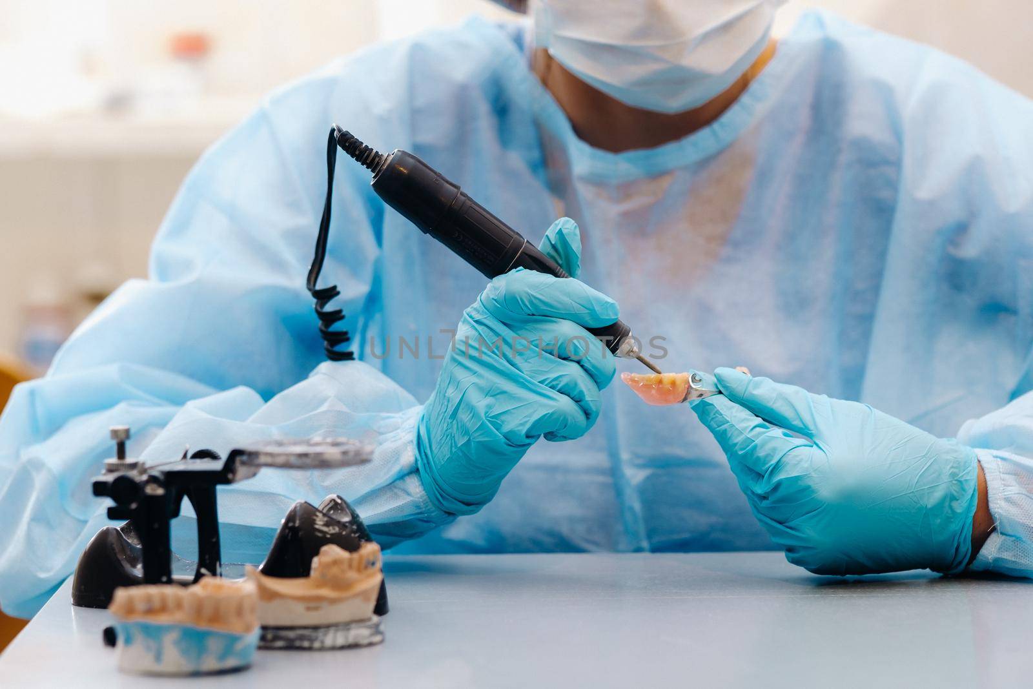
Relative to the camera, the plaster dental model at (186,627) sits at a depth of 535 mm.
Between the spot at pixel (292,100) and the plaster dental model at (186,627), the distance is 473 mm.
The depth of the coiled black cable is 759 mm.
